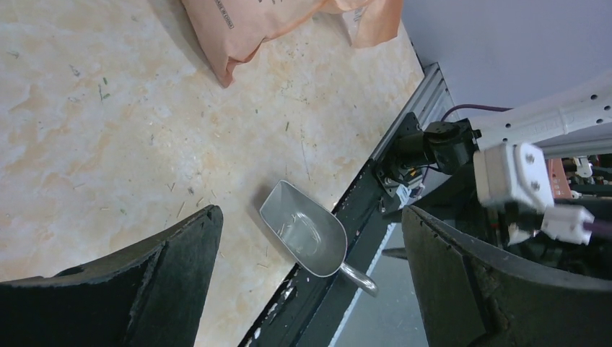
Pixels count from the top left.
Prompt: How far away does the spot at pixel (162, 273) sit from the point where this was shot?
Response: 9.2 cm from the camera.

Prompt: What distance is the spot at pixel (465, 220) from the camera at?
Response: It's roughly 28.4 cm from the lens.

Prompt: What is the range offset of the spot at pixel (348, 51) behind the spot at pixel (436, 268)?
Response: Around 42.7 cm deeper.

